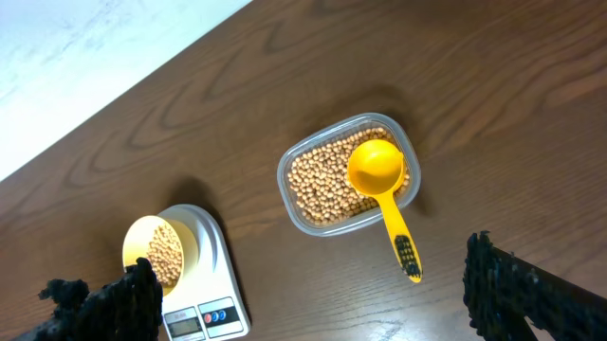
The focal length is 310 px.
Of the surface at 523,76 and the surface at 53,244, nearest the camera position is the surface at 523,76.
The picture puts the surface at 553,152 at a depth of 339 mm.
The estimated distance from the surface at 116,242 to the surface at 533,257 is 659 mm.
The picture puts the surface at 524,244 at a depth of 344 mm.
